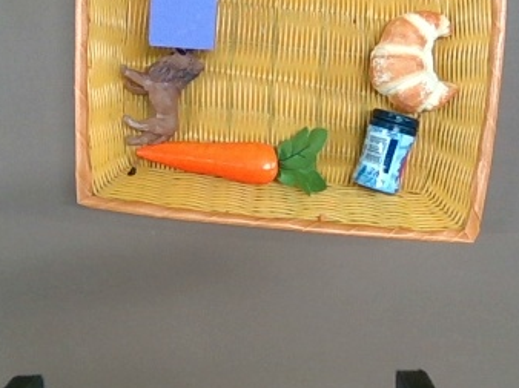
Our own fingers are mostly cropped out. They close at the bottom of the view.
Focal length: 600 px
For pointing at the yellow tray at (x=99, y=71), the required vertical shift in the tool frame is up.
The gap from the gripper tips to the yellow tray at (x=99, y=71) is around 17.7 in.
